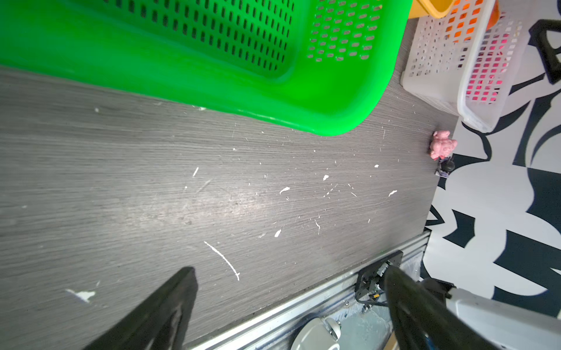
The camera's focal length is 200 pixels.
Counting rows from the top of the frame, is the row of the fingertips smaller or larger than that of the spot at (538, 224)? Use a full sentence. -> The row number is larger for the fingertips.
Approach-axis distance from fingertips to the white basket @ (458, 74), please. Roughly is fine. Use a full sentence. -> The along-axis distance from the fingertips to the white basket @ (458, 74) works out to 218 mm.
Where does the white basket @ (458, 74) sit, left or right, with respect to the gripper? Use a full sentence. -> To line up with the white basket @ (458, 74), the gripper must shift right.
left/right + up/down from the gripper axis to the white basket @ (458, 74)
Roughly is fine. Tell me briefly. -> Move 227 mm to the right and 75 mm up.
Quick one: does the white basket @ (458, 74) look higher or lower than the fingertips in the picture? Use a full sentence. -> In the picture, the white basket @ (458, 74) appears higher than the fingertips.
